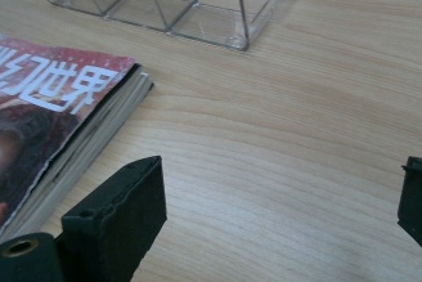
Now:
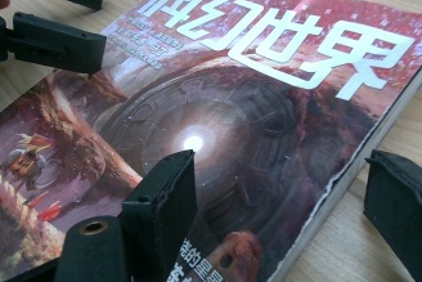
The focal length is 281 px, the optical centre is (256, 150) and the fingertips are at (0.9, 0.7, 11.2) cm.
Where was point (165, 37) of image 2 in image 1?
out of view
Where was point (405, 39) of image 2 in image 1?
[114, 73]
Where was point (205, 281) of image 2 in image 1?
out of view
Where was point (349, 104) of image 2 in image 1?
[73, 117]
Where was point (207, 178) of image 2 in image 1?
out of view
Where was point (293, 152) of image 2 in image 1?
[39, 150]
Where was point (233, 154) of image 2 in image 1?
[9, 161]
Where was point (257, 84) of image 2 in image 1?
[35, 113]
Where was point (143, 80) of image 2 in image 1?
out of view
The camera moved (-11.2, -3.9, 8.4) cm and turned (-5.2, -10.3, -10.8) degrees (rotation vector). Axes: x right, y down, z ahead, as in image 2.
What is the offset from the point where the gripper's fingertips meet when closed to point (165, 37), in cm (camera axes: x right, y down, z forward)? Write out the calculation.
Match in image 1: out of view, so can't triangulate
Estimated depth ~ 16.8 cm
Right of the camera = (x - centre x) * depth / focal length = (165 - 256) * 16.8 / 281 = -5.4 cm
Down from the camera = (y - centre y) * depth / focal length = (37 - 150) * 16.8 / 281 = -6.8 cm
Offset = (right, down, depth) - fingertips = (-5.4, -6.8, 16.8) - (0.9, 0.7, 11.2) = (-6.3, -7.5, 5.6) cm
Would the fingertips close on that exact spot? no
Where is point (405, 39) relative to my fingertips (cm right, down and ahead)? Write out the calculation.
Match in image 1: (114, 73)
Lens distortion: small
With the camera's turn undone = (114, 73) rotated by (5.2, 10.3, 10.8) degrees = (187, 31)
Shift in x = 187 - 405 = -218 px
Pixels from centre = 187 - 256 = -69 px
Depth = (focal length * move right - pixels from centre * move ahead) / shift = (281 * (-11.2) - (-69) * 8.4) / (-218) = (-3147.2 - (-579.6)) / (-218) = -2567.6 / (-218) = 11.8 cm
Right of the camera = (x - centre x) * depth / focal length = (405 - 256) * 11.8 / 281 = 6.3 cm
Down from the camera = (y - centre y) * depth / focal length = (39 - 150) * 11.8 / 281 = -4.7 cm
Offset = (right, down, depth) - fingertips = (6.3, -4.7, 11.8) - (0.9, 0.7, 11.2) = (5.4, -5.4, 0.6) cm
Would the fingertips close on that exact spot? no
